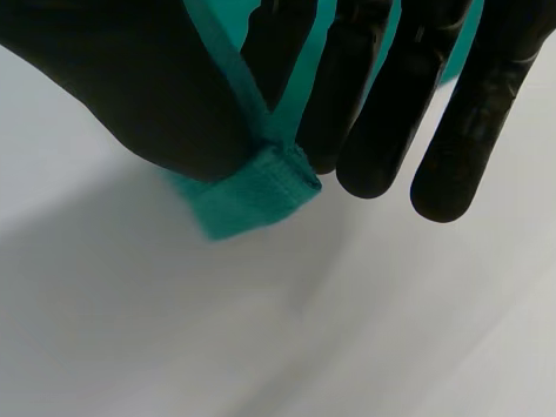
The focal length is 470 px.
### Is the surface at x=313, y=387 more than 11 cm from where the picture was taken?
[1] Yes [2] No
[1]

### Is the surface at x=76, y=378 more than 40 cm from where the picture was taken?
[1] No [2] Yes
[1]

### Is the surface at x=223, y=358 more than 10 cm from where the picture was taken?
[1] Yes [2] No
[1]

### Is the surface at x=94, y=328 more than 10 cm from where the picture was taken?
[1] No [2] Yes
[2]

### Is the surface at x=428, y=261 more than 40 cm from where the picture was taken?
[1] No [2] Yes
[1]

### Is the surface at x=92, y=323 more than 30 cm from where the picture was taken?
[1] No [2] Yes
[1]

